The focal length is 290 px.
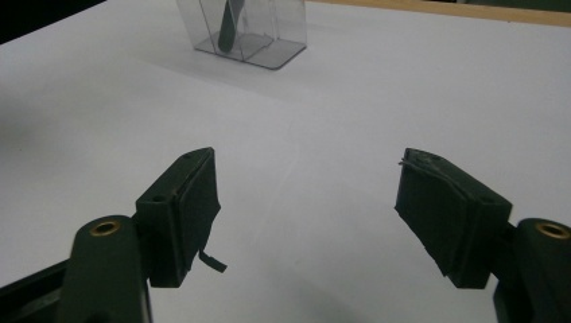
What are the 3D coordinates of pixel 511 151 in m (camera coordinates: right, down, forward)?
(0.141, -0.006, 0.182)

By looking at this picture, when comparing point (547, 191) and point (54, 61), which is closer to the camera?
point (547, 191)

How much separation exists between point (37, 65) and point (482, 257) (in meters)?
0.48

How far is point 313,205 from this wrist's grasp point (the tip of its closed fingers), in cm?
6.4

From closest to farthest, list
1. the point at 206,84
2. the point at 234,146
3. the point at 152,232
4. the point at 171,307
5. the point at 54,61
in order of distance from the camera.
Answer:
the point at 152,232 < the point at 171,307 < the point at 234,146 < the point at 206,84 < the point at 54,61

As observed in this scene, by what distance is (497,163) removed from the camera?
177 millimetres

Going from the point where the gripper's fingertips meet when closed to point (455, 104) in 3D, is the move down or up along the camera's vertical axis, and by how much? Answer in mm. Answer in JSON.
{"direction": "up", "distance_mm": 49}

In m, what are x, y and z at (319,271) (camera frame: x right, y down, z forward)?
(0.017, 0.055, 0.145)

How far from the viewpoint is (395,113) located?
0.22m

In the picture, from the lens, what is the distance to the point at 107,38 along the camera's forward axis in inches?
15.64

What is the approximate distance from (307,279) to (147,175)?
13.4 centimetres

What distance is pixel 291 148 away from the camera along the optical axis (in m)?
0.21

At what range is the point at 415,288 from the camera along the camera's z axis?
13.4 centimetres

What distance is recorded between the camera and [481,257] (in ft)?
0.23

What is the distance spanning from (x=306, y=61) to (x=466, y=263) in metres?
0.25

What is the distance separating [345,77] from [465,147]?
11.7 cm

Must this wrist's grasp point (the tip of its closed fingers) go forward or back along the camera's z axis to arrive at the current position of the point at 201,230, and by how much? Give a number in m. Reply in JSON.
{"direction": "back", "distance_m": 0.025}

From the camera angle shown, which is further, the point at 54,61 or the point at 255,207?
the point at 54,61

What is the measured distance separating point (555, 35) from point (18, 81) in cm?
56.0

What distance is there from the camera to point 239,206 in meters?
0.18

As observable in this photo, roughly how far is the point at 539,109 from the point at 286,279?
0.21 meters

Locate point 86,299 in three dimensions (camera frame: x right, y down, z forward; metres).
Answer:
(-0.033, 0.023, 0.049)

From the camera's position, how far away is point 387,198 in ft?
0.56

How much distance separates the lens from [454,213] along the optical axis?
0.07 meters

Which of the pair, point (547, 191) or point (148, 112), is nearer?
point (547, 191)

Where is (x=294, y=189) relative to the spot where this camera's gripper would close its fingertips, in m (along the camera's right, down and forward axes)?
(-0.003, 0.011, 0.070)

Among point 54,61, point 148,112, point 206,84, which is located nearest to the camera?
point 148,112
